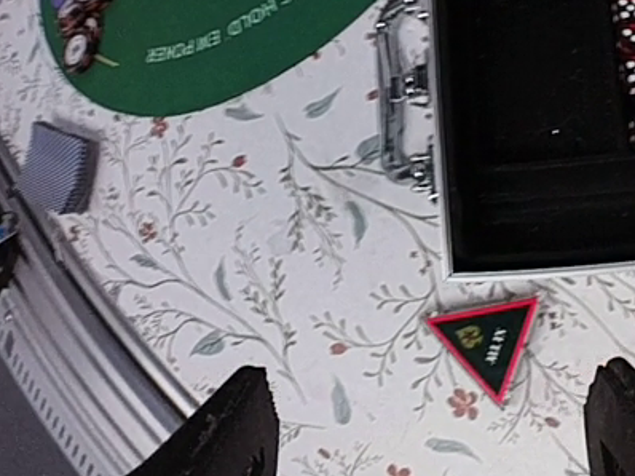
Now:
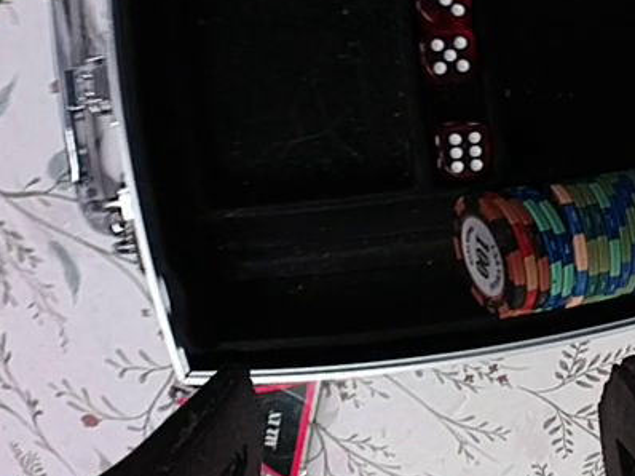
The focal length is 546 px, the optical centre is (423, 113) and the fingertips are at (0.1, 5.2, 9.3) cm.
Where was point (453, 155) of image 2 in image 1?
out of view
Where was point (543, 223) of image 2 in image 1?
out of view
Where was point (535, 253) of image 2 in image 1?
out of view
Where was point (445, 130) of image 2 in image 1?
out of view
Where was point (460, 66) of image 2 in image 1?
out of view
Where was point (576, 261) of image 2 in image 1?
out of view
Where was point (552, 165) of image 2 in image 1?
out of view
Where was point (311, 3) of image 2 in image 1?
[553, 46]
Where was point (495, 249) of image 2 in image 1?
out of view
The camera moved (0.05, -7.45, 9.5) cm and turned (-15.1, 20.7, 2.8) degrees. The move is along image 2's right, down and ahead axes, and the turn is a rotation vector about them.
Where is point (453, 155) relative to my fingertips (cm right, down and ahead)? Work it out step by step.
Match in image 1: out of view, so can't triangulate
Depth ≈ 16.3 cm
Right of the camera = (x - centre x) · depth / focal length = (453 - 423) · 16.3 / 546 = 0.9 cm
Down from the camera = (y - centre y) · depth / focal length = (155 - 113) · 16.3 / 546 = 1.3 cm
From the fingertips = (right, down, depth) - fingertips = (0.9, 1.3, 16.3) - (0.1, 5.2, 9.3) = (0.8, -3.9, 7.0) cm
Between the fingers? no
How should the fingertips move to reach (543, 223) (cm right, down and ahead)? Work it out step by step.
Match in image 1: out of view, so can't triangulate
Depth ≈ 14.8 cm
Right of the camera ≈ 3.4 cm
Down from the camera ≈ 3.1 cm
From the fingertips = (right, down, depth) - fingertips = (3.4, 3.1, 14.8) - (0.1, 5.2, 9.3) = (3.3, -2.1, 5.5) cm
Between the fingers? no
